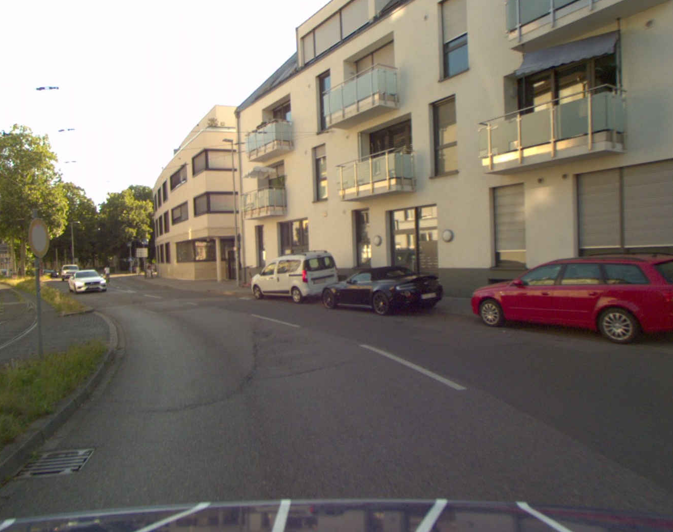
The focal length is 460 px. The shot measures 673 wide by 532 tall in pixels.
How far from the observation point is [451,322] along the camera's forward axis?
12306mm

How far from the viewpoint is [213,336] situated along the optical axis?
34.0 ft

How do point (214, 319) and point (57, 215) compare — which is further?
point (57, 215)

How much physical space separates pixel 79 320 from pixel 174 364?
876 centimetres

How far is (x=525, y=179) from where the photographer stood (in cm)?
1308

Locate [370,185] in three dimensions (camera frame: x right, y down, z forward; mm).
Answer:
(1071, -2881, 16723)

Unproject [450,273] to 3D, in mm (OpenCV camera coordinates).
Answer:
(3518, 241, 15294)

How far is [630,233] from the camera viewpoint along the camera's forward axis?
11509 mm

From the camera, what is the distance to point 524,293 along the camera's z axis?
386 inches

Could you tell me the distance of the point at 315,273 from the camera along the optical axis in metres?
16.7

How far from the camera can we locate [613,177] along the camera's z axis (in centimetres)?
1155

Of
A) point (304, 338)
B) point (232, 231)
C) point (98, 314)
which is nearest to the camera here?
point (304, 338)

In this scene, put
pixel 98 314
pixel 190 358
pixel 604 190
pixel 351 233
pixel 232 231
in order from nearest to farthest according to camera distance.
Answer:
pixel 190 358 < pixel 604 190 < pixel 98 314 < pixel 351 233 < pixel 232 231

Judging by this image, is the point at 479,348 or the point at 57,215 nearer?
the point at 479,348

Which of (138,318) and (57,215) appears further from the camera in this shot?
(57,215)

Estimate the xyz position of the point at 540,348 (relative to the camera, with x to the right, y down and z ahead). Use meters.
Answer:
(3.79, 1.59, 9.29)

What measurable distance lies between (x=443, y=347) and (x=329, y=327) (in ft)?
11.4

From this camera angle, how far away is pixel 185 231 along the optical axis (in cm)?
3690

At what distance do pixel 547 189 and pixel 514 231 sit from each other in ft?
4.89

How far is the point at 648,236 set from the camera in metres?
11.3

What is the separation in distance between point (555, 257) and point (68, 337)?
1272 centimetres

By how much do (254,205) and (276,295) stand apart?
288 inches

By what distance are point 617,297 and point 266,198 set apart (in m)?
16.9
